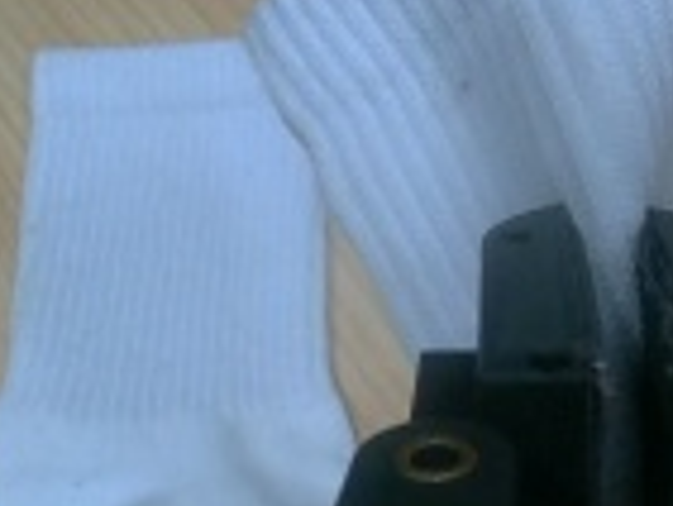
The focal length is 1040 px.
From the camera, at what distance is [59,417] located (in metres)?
0.236

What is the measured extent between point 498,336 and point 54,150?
20.4 centimetres

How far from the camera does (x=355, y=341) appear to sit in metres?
0.242

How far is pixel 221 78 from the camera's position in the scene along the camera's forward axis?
0.270 meters

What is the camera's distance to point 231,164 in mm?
259

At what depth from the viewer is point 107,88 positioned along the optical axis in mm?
273

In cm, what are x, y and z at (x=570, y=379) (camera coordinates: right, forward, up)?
(1.7, 7.5, -0.9)

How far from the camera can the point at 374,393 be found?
9.29 inches

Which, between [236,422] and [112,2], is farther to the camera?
[112,2]

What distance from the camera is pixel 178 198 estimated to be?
0.256 meters

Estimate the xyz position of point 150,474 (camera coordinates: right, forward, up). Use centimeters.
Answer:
(-3.8, 22.7, -4.7)

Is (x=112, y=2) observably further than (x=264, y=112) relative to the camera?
Yes

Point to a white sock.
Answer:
(541,16)

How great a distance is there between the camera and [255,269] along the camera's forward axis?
0.247m

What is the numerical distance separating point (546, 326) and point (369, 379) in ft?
0.518

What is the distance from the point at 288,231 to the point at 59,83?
7.3cm

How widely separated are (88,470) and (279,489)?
0.132ft
